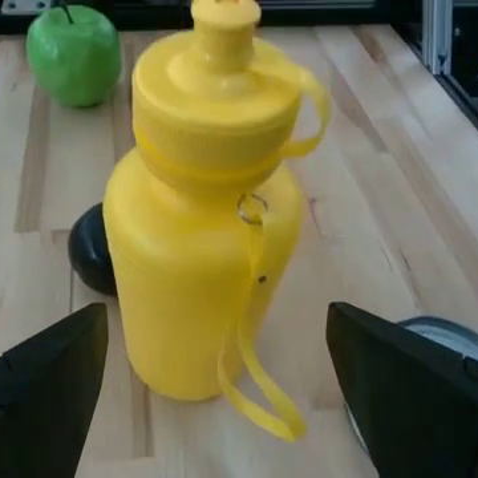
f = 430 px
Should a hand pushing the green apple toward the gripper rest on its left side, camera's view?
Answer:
yes
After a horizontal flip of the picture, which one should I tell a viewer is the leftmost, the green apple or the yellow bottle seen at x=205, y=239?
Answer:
the yellow bottle
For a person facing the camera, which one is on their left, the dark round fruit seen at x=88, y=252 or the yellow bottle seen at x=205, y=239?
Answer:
the yellow bottle
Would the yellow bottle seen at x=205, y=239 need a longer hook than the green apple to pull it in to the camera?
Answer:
no
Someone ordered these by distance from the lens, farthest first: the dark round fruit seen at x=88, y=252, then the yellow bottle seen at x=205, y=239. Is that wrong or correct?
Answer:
correct
